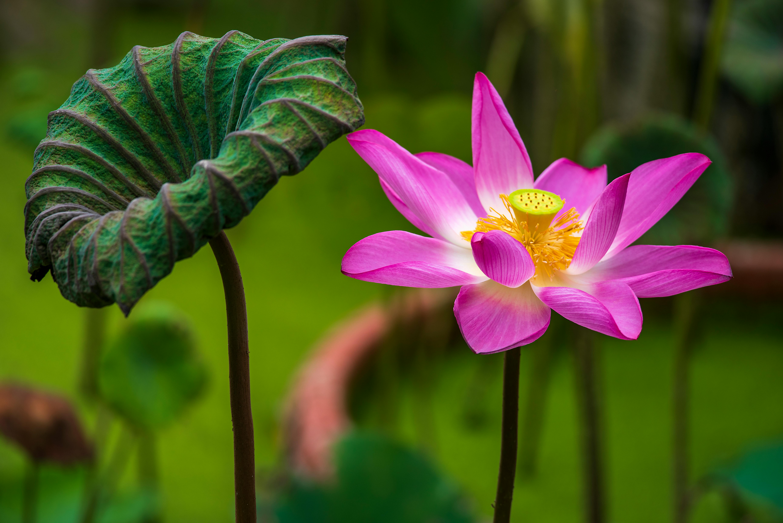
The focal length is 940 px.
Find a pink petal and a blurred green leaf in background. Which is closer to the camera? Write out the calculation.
Pink petal: at (409, 260), depth ~ 49.0 cm
Blurred green leaf in background: at (668, 143), depth ~ 89.2 cm
Comparison: 49.0 < 89.2
Closer to the camera: pink petal
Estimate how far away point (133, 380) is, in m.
0.894
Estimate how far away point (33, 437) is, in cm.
86.0
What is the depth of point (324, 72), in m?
0.448
